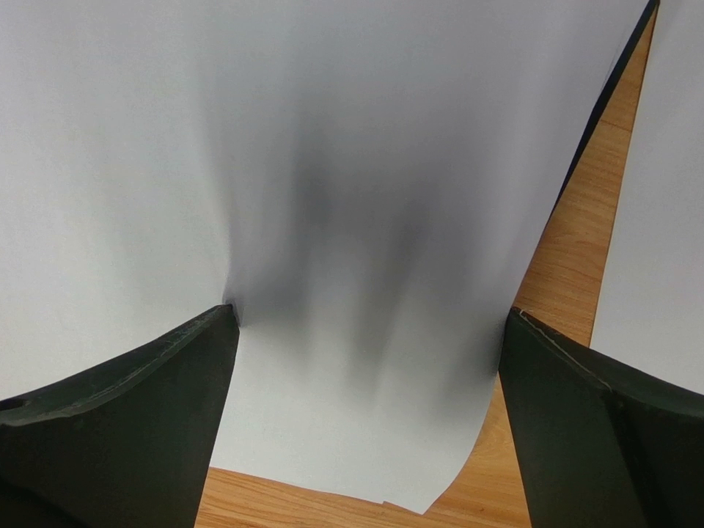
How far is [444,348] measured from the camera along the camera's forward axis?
0.553 ft

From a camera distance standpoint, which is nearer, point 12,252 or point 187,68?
point 187,68

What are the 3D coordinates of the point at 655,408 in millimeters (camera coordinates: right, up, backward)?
(44, -21, -67)

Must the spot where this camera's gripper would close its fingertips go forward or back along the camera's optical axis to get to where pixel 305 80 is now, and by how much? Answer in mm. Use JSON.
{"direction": "back", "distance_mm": 21}

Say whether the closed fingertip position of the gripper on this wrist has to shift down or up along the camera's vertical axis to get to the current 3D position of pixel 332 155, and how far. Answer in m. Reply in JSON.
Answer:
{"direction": "up", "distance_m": 0.048}

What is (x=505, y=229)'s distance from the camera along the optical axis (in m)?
0.144

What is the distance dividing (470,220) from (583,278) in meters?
0.044

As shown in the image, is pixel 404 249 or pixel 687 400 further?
pixel 404 249

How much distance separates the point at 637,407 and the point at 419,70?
0.095 metres

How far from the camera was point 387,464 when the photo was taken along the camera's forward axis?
20.3cm

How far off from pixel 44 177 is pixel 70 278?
1.47 inches

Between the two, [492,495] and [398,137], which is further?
[492,495]

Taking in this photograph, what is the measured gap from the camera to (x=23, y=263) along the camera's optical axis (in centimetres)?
16.8

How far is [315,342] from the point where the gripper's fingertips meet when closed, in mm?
30

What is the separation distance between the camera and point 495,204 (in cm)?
14.1

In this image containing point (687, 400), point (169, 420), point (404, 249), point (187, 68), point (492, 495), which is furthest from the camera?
point (492, 495)

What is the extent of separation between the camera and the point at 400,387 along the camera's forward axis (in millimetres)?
180

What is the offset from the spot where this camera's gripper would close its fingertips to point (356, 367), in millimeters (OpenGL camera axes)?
(-1, -22, -26)

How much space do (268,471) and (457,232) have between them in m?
0.141

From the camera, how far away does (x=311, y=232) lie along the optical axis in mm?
150

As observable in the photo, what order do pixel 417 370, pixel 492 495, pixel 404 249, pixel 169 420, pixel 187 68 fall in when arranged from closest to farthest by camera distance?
pixel 169 420
pixel 187 68
pixel 404 249
pixel 417 370
pixel 492 495

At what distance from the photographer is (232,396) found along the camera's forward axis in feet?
0.614

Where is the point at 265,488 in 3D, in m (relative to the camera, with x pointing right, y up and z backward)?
(-0.040, -0.104, -0.221)

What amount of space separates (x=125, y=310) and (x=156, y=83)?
0.084 meters

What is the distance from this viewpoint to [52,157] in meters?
0.147

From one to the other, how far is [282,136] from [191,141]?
0.027 metres

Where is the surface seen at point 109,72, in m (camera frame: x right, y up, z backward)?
(-0.067, 0.053, -0.132)
